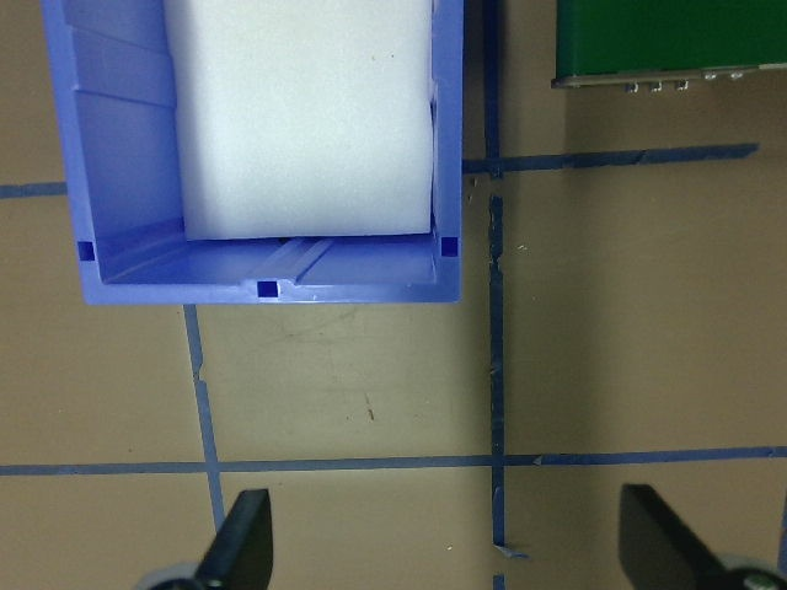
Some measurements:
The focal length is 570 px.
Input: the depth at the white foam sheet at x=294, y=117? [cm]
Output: 38.0 cm
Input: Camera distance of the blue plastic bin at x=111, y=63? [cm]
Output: 31.0 cm
